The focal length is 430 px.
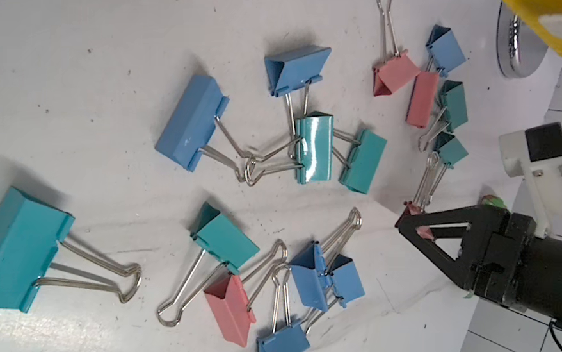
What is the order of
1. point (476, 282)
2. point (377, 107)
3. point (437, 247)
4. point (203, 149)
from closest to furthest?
point (203, 149)
point (476, 282)
point (437, 247)
point (377, 107)

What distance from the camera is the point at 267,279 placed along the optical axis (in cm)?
36.2

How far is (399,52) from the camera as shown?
425 millimetres

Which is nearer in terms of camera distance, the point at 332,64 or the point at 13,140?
the point at 13,140

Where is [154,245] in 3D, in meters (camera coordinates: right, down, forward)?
(-0.082, 0.042, 0.269)

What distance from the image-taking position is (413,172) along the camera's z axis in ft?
1.670

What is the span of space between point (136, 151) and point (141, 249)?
5.9cm

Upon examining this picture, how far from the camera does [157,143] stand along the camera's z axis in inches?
10.06

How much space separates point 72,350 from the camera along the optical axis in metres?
0.240

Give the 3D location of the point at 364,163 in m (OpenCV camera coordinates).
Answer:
(0.073, -0.010, 0.407)

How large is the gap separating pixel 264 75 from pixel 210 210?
0.098 m

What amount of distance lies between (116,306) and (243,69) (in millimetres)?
168

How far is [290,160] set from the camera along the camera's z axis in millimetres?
351

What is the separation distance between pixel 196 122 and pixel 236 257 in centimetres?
10.1

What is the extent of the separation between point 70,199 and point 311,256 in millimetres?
227

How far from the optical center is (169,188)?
26.9cm

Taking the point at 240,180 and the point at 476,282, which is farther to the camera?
the point at 476,282

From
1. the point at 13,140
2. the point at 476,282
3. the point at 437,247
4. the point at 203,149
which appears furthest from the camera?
the point at 437,247

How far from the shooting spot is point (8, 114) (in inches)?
7.55

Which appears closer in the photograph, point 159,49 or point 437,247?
point 159,49

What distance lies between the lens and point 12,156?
0.644ft

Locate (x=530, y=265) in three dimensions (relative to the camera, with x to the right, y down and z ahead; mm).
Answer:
(178, 61, 340)

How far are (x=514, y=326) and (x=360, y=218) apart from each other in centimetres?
52.5
